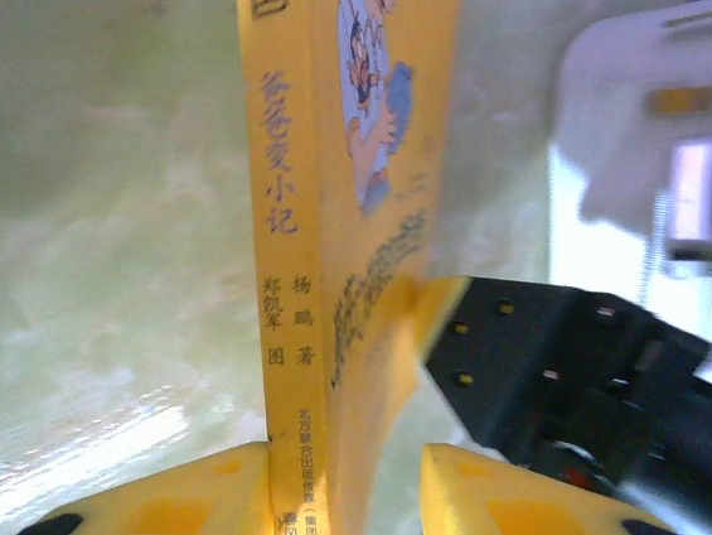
**Question:** Find the distance between the yellow book @ x=299, y=231 and the camera. (in cm) Answer in JSON.
**Answer:** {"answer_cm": 7.5}

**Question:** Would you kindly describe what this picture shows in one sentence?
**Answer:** A yellow book with Chinese writing on its spine and a cartoon illustration on its cover is seen between yellow gripper fingers, above a pale mottled surface with a black mechanical part and a white object to the right.

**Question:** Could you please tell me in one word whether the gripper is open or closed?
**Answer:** Open

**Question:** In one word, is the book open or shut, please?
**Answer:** Shut

**Question:** From this vantage point, how far off is point x=548, y=303 (cm)? Answer in JSON.
**Answer:** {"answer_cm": 15.3}

**Question:** How far apart are point x=693, y=57 and the yellow book @ x=299, y=231 in real space, point to point (cm)? Answer in JSON.
**Answer:** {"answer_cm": 22.3}

